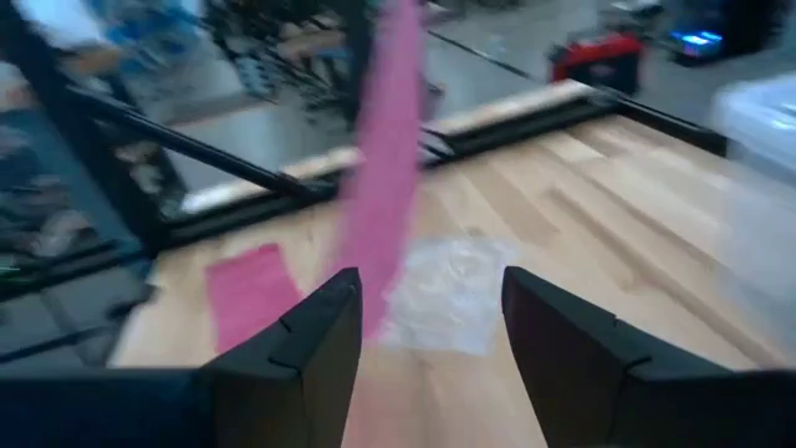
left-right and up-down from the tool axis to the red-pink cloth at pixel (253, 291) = left by 17.6 cm; down by 18.1 cm
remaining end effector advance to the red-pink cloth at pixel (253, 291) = 30.8 cm
